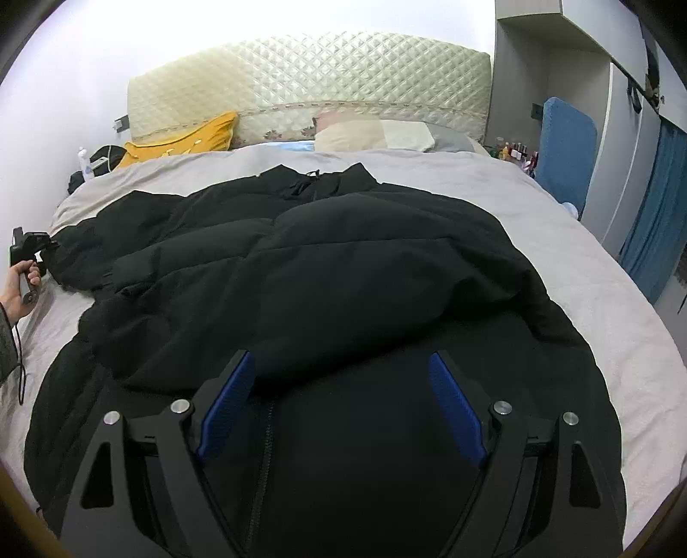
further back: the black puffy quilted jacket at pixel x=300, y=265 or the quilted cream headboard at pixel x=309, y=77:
The quilted cream headboard.
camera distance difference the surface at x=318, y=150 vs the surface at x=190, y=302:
0.61 m.
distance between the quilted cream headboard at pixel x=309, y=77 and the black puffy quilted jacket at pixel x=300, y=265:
1.07 m.
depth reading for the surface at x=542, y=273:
0.32 m.
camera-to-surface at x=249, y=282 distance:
0.17 m.
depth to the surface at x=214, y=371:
0.16 m.
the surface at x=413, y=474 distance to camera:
0.13 m.
